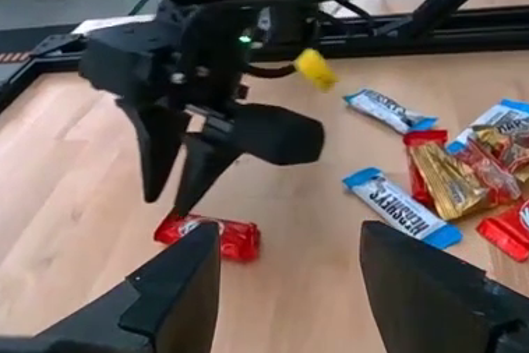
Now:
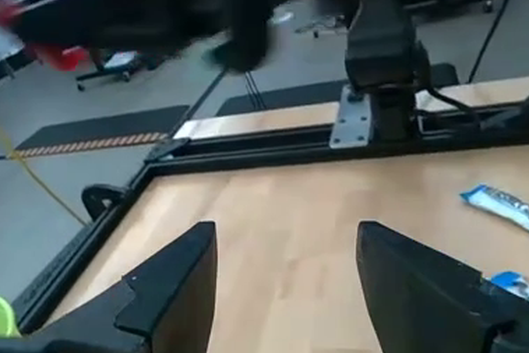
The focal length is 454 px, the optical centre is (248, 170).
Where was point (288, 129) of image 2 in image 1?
hidden
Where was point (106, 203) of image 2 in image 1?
out of view
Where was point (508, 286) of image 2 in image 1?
[368, 180]
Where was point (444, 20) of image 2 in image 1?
out of view
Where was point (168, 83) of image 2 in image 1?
out of view
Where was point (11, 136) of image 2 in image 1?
out of view
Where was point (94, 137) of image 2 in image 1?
[7, 50]
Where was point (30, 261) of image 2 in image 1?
out of view
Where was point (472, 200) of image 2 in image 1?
[353, 102]
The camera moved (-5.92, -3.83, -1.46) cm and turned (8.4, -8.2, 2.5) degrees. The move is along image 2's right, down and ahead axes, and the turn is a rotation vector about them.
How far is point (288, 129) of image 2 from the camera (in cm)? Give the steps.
Same point in image 1: hidden, so can't triangulate
Estimated depth ≈ 67.9 cm
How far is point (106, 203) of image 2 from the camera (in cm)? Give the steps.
Same point in image 1: out of view, so can't triangulate
Estimated depth ≈ 65.4 cm
